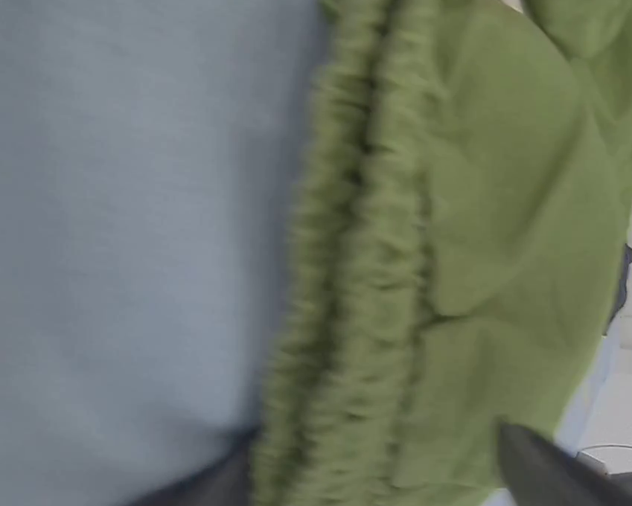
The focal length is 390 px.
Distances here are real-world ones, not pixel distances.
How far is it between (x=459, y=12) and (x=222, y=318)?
0.087 metres

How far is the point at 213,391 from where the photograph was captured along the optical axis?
74mm

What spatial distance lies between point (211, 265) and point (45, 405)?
1.41 inches

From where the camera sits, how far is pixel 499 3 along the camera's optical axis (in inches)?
3.32

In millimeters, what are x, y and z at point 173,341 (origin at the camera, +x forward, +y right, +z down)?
(67, -25, 16)

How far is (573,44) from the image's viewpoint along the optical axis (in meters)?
0.114

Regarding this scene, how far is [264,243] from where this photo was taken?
0.256 ft

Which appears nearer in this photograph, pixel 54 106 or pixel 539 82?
pixel 54 106

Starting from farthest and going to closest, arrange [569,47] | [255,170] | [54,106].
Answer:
[569,47] → [255,170] → [54,106]

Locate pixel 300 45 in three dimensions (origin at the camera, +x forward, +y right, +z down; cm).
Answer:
(7.9, -0.5, -4.6)

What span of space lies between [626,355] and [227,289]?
0.992 metres

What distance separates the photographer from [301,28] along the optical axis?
7.9cm

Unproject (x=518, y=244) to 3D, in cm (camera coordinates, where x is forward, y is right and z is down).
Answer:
(9.0, 5.1, -0.2)

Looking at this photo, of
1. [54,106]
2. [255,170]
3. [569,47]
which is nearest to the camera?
[54,106]

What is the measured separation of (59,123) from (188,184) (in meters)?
0.023

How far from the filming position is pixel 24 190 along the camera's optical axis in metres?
0.048

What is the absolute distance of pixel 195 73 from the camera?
0.064 m

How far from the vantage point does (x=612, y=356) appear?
2.179 ft

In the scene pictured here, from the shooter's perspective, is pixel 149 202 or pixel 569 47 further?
pixel 569 47

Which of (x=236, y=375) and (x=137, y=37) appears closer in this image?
(x=137, y=37)

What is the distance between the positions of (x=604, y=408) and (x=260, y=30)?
83.6 cm

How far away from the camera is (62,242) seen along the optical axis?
0.052 meters

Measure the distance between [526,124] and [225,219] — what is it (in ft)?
0.256
